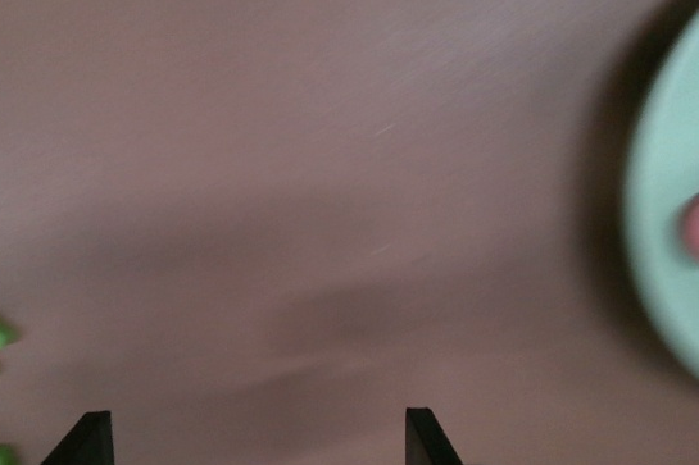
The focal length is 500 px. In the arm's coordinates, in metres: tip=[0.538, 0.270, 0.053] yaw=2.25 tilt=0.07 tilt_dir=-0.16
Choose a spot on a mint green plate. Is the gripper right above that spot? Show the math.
Mint green plate: pixel (663, 162)
Going straight down, the gripper lands at: (272, 351)
Error right in the picture: about 0.156 m
Error up in the picture: about 0.082 m
Picture right, in the arm's axes = (cos(yaw), sin(yaw)) = (cos(2.25), sin(2.25)) = (-0.628, 0.778)
Picture up, in the arm's axes = (-sin(yaw), cos(yaw)) = (-0.778, -0.628)
Move = error right * picture right + error up * picture up = 0.156 * (-0.628, 0.778) + 0.082 * (-0.778, -0.628) = (-0.162, 0.070) m
Target = tip + move = (0.538, 0.270) + (-0.162, 0.070) = (0.376, 0.340) m
Length of the move = sqrt((-0.162)^2 + 0.070^2) = 0.176 m
Lined up (within 0.02 m)? 0.176 >= 0.02, so no
